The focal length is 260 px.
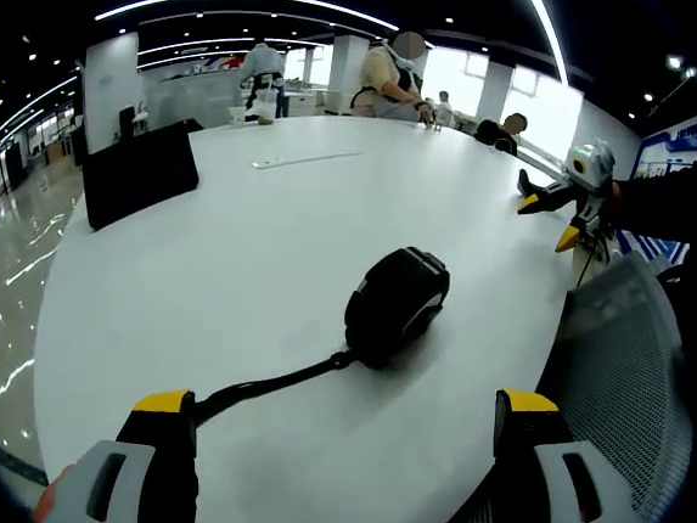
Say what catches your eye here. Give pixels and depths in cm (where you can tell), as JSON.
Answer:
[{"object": "strap", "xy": [274, 388], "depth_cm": 17.2}, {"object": "grey mesh chair", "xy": [627, 343]}, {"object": "tape measure", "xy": [397, 302], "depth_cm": 16.0}]

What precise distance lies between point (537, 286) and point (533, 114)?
19.074 feet

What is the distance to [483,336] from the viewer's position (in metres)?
0.241

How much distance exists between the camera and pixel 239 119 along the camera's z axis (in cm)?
81.5

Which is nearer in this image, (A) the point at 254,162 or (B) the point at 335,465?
(B) the point at 335,465

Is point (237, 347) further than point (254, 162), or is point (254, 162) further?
point (254, 162)

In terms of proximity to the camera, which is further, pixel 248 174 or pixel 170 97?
pixel 170 97

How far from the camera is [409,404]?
0.178 metres

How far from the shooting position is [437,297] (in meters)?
0.179

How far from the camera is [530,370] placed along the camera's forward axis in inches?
8.24

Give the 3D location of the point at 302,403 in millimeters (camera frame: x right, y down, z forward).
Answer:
(-35, 105, 169)

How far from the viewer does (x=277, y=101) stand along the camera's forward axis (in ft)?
8.261

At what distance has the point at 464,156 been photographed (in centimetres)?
92.9

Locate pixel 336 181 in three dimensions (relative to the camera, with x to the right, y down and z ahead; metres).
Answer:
(-0.024, -0.154, 0.482)

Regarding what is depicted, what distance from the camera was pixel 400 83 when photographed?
1433 mm

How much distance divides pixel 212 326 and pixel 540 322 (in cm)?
38.3

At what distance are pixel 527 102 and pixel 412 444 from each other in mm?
6203

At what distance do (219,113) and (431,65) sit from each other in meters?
6.327
